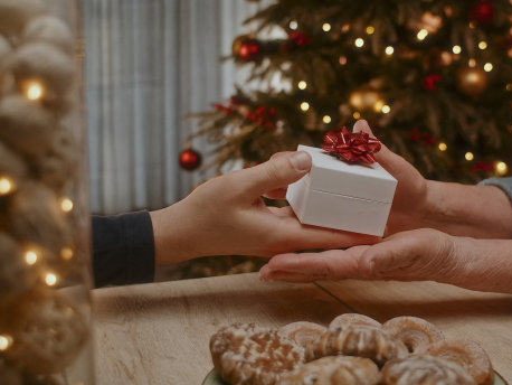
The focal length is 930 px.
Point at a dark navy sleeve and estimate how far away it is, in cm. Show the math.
Position in the image: (123, 249)
Opposite edges: (119, 283), (129, 213)
Span in pixels = √((129 − 119)² + (283 − 213)²) = 71 px
Real span ≈ 7.3 cm
Distance from the camera = focal length × real span / span in pixels = 930 × 7.3 / 71 = 95.6 cm
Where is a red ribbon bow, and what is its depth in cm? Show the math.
Position in the image: (351, 146)
Opposite edges: (323, 139), (379, 150)
Span in pixels = √((379 − 323)² + (150 − 139)²) = 57 px
Real span ≈ 6.0 cm
Distance from the camera = focal length × real span / span in pixels = 930 × 6.0 / 57 = 97.9 cm
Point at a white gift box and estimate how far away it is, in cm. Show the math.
Position in the image: (342, 194)
Opposite edges: (290, 185), (391, 205)
Span in pixels = √((391 − 290)² + (205 − 185)²) = 103 px
Real span ≈ 10.7 cm
Distance from the camera = focal length × real span / span in pixels = 930 × 10.7 / 103 = 96.6 cm
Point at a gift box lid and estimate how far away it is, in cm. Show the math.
Position in the image: (349, 177)
Opposite edges: (297, 150), (394, 191)
Span in pixels = √((394 − 297)² + (191 − 150)²) = 105 px
Real span ≈ 10.7 cm
Distance from the camera = focal length × real span / span in pixels = 930 × 10.7 / 105 = 94.8 cm
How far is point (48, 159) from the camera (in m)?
0.57
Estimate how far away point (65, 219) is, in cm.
58.6
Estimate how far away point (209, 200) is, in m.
0.93
